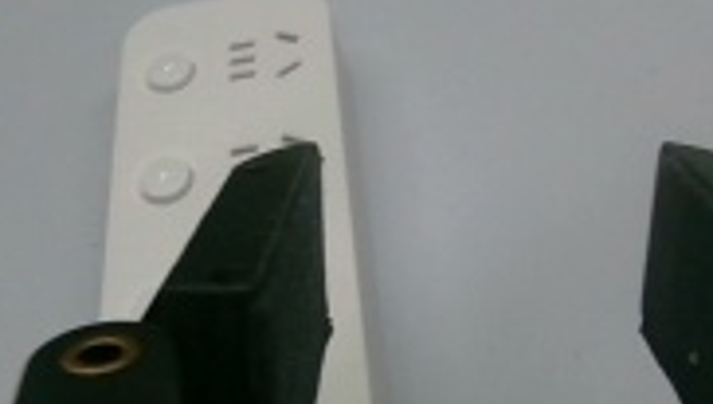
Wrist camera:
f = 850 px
Which has the larger depth value, the spot at (632,370) or the spot at (29,37)? Return JSON.
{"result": "spot at (29,37)"}
The spot at (703,162) is how far from the camera in centimeters? Return JSON.
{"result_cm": 9.9}
which one is more distant the spot at (456,131) or the power strip @ (346,370)
Return JSON.
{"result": "spot at (456,131)"}
Quick one: the spot at (538,366) or the spot at (260,41), which is farther out from the camera? Return JSON.
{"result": "spot at (260,41)"}
How far away does the spot at (88,213) sit from the point where this was shot in centimeters? Return JSON.
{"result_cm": 28.5}
How far would I have to move to get from the spot at (632,370) to the spot at (703,162) in a straight line in centimeters? Return JSON.
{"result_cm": 13.5}
